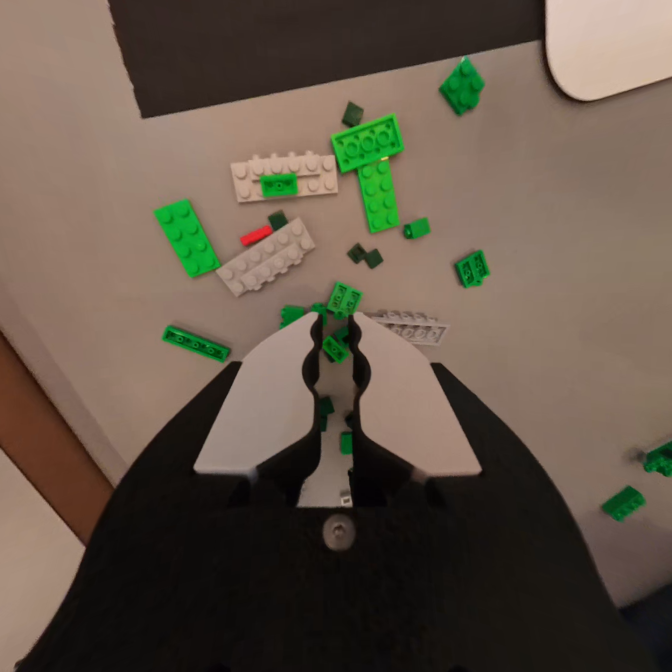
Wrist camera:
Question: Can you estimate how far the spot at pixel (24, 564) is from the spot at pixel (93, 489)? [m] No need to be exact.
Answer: 0.04 meters

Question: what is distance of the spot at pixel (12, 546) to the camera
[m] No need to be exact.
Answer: 0.14 meters

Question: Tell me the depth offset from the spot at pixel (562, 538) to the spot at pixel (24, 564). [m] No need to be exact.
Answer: 0.09 meters

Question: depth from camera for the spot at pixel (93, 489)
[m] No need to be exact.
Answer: 0.16 meters

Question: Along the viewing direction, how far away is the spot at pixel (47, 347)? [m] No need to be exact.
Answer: 0.14 meters

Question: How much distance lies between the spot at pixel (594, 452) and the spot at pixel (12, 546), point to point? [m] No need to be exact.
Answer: 0.39 meters

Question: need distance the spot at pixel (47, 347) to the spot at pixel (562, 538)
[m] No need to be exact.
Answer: 0.21 meters

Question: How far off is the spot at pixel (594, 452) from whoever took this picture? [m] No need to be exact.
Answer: 0.24 meters

